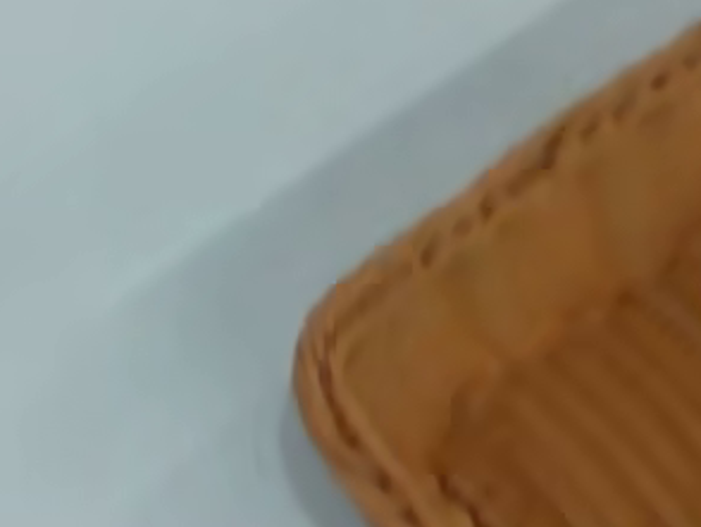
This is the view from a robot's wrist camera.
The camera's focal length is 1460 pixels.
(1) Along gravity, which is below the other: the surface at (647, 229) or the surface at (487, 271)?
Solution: the surface at (647, 229)
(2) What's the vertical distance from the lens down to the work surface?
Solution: 467 millimetres
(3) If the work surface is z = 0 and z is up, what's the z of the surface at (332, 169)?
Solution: 0 millimetres
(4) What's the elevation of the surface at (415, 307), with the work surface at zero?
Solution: 73 millimetres
